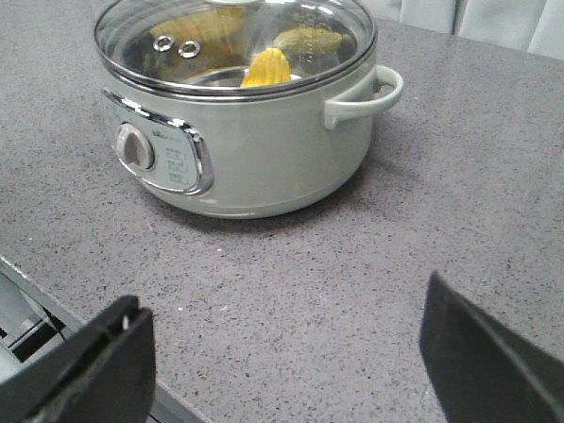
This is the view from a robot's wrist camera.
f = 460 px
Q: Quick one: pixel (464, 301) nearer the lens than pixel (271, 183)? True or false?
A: true
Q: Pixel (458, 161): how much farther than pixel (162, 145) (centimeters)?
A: Around 12.9 cm, I think.
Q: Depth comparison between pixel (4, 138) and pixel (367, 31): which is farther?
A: My answer is pixel (4, 138).
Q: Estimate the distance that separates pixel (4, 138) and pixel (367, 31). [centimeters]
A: 41.5 cm
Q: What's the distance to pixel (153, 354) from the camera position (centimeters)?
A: It's 11.8 cm away.
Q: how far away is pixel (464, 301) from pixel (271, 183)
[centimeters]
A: My estimate is 27.4 cm.
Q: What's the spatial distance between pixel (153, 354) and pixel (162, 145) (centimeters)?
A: ~25.3 cm
